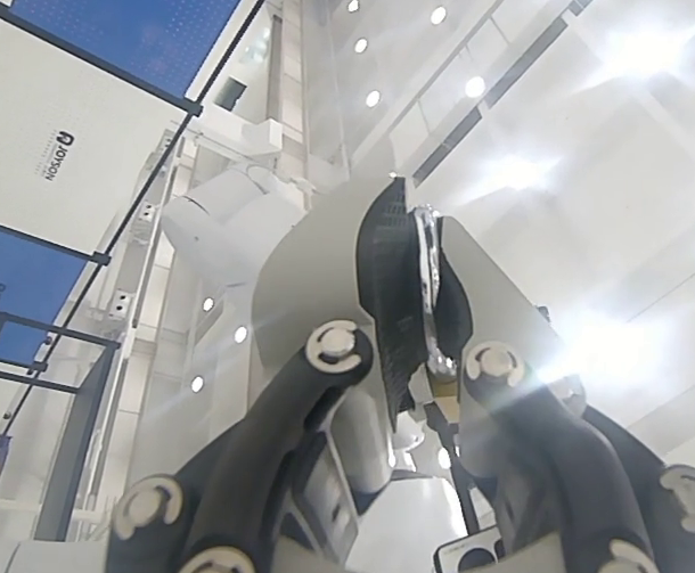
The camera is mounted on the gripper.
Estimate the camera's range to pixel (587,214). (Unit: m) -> It's roughly 5.56 m from the lens.
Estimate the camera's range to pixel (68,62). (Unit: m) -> It's roughly 3.16 m from the lens.
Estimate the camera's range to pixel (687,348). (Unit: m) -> It's roughly 4.47 m from the lens.
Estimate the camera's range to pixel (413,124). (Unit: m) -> It's roughly 8.09 m from the lens.
